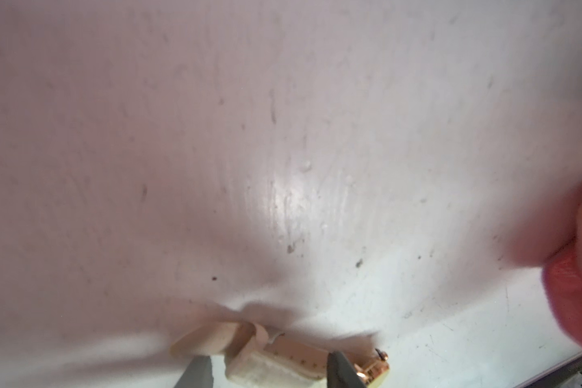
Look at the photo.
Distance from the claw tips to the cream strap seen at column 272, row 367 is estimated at 4 mm.
